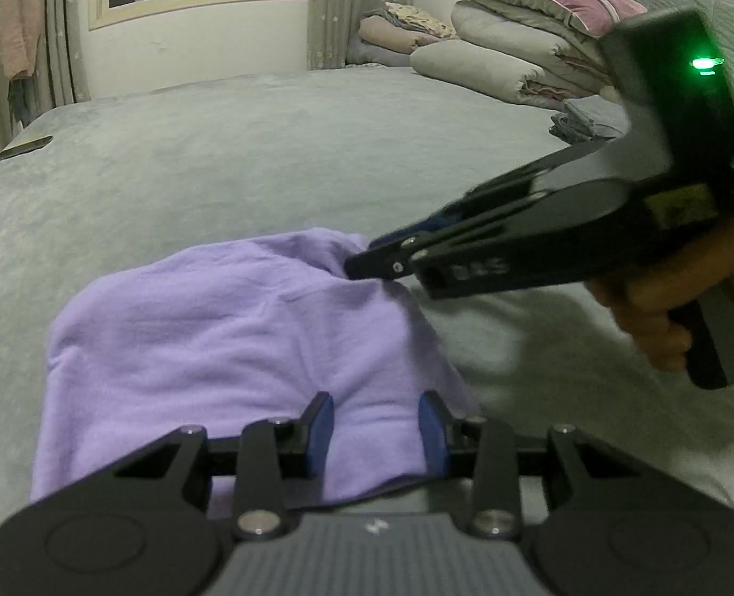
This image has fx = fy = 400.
Prompt: What's the z-distance of the folded purple garment at pixel (228,349) from the camera in mm? Number only.
Response: 159

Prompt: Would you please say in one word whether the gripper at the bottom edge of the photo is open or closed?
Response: Open

Prompt: Measure the folded purple garment at pixel (228,349) to the grey bed at pixel (260,156), straight line. (Unit: mm) Number only.
Response: 358

Prompt: From the camera, how far is the grey bed at pixel (260,156) in mm? Number only.
Response: 453

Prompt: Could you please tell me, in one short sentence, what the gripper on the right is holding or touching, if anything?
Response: The gripper on the right is touching the top edge of the purple cloth with its tips.

Prompt: Tell me the distance from the viewpoint to the spot at pixel (278,411). (Unit: mm) Number only.
Response: 151

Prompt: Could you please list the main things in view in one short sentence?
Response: A purple cloth item, a grey bed, folded bedding, curtains, a dark flat object and two black grippers, one held by a hand, are in view.

